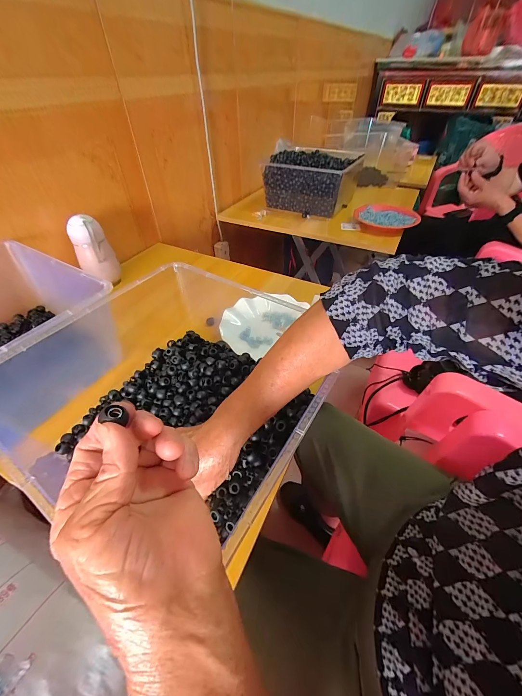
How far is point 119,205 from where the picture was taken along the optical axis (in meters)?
0.669

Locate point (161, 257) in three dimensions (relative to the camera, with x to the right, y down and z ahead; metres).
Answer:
(-0.254, -0.232, 0.708)

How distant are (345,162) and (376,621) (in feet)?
3.855

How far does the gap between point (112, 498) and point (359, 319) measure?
21.5 centimetres

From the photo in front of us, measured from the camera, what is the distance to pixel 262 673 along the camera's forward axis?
0.298 m

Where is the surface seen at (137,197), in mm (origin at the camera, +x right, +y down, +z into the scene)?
(-314, -386, 709)

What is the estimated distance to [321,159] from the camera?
1025mm

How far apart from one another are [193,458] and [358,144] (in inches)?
72.52

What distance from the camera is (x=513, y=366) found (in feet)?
0.616

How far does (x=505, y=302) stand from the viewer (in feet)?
0.603

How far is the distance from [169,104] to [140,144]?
0.114 meters

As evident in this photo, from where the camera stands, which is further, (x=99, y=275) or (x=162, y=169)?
(x=162, y=169)

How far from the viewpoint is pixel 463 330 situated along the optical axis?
0.201 metres

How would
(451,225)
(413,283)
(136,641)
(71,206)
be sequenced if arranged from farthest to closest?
(451,225)
(71,206)
(413,283)
(136,641)

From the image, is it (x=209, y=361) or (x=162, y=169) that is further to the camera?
(x=162, y=169)

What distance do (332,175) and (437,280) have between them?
77.5 cm

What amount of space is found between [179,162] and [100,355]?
0.630 metres

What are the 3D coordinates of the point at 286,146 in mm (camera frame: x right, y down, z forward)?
(109, -871, 1200)

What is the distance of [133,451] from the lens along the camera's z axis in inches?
5.95

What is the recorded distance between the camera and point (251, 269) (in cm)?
68.8

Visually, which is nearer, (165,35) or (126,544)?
(126,544)

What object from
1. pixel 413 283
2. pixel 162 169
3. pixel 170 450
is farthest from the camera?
pixel 162 169

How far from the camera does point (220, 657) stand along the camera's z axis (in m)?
0.129
